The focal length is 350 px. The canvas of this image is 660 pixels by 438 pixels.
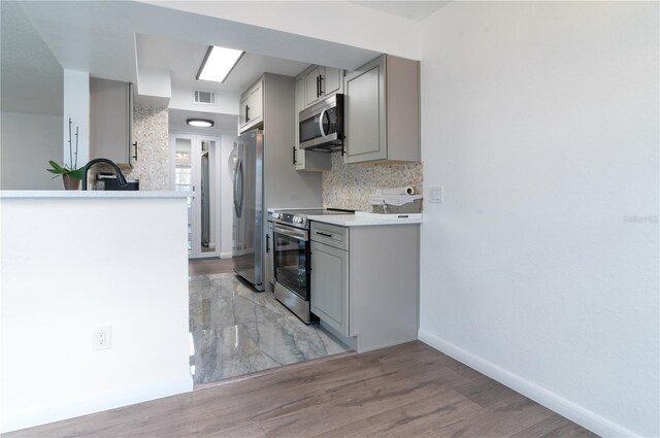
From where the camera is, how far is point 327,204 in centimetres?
411

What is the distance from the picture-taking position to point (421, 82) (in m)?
2.61

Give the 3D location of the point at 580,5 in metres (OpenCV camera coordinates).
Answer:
(1.17, -0.99, 1.62)

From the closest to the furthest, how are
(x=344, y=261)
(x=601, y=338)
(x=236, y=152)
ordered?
(x=601, y=338) < (x=344, y=261) < (x=236, y=152)

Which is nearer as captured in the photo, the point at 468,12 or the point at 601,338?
the point at 601,338

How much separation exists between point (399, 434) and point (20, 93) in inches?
237

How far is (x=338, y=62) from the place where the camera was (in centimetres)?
269

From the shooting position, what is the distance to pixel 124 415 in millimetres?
1689

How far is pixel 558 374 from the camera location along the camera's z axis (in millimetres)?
1750

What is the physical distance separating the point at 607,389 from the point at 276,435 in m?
1.50

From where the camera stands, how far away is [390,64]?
8.21 ft

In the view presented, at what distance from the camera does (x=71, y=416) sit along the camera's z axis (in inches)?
65.6

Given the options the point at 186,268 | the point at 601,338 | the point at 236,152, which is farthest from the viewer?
the point at 236,152

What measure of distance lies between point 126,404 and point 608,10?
2925 millimetres

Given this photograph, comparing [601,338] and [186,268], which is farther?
[186,268]

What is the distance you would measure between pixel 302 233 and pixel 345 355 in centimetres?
107

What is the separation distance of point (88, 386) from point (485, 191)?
239 centimetres

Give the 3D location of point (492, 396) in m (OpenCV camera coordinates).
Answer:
(0.88, 0.96, 1.88)

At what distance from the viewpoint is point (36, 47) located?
10.3 feet

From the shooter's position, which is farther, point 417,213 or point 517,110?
point 417,213

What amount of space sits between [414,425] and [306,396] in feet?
1.88

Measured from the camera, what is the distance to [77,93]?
122 inches

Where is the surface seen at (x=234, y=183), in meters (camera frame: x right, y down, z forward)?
(-1.20, -0.44, 4.39)
